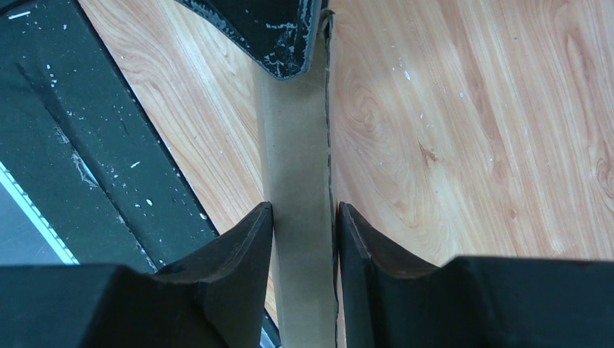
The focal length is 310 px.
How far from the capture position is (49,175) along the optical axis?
253 millimetres

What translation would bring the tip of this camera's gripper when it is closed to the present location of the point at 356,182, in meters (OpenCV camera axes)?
(0.054, -0.009, 0.135)

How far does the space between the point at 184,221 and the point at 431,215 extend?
0.231 meters

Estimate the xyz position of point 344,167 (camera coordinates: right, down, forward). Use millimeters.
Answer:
(36, -4, 280)

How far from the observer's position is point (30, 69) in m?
0.236

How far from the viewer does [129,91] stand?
250mm

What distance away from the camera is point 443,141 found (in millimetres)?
283

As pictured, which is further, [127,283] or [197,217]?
[197,217]

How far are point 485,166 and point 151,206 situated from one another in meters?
0.307

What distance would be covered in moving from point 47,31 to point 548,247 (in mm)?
492

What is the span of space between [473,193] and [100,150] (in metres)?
0.336

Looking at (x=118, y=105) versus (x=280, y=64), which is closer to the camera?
(x=280, y=64)

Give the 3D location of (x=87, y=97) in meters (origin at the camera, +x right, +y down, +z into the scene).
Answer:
(-0.173, -0.060, 0.246)

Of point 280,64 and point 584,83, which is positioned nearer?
point 280,64

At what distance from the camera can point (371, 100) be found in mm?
268

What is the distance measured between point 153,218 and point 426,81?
0.267 metres

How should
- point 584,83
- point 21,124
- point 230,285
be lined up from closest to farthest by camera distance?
point 230,285 → point 21,124 → point 584,83

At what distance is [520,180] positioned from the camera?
29.8 cm

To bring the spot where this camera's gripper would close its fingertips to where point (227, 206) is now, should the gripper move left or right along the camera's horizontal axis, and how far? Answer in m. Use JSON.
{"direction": "left", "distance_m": 0.062}

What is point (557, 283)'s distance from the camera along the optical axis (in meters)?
0.032

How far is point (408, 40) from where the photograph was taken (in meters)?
0.260

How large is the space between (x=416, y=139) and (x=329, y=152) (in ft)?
0.578

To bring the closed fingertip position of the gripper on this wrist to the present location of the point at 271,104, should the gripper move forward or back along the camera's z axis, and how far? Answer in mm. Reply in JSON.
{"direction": "back", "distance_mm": 23}

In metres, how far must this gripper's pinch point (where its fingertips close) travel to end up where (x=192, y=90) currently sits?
0.159

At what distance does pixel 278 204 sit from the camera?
0.137 meters

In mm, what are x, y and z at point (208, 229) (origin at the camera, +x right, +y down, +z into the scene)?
(-86, 52, 280)

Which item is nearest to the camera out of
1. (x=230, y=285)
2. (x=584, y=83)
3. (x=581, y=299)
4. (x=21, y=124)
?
(x=581, y=299)
